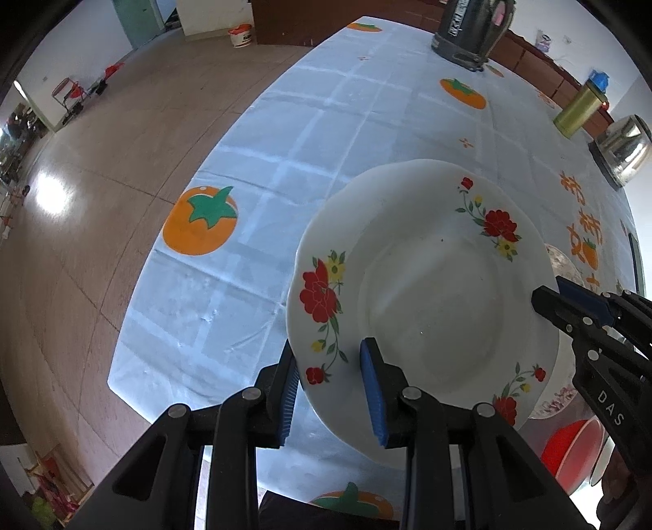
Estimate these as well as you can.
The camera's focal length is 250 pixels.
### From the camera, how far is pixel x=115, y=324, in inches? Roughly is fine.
Estimated at 38 in.

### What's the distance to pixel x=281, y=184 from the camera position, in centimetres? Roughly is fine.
Pixel x=281, y=184 sits about 23 cm away.

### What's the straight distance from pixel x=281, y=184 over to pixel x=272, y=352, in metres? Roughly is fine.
My estimate is 0.16 m.

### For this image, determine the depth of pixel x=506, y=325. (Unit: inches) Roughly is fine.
About 5 in.

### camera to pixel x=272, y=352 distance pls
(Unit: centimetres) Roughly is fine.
Approximately 20 cm.

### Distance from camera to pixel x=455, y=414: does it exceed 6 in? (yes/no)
No.

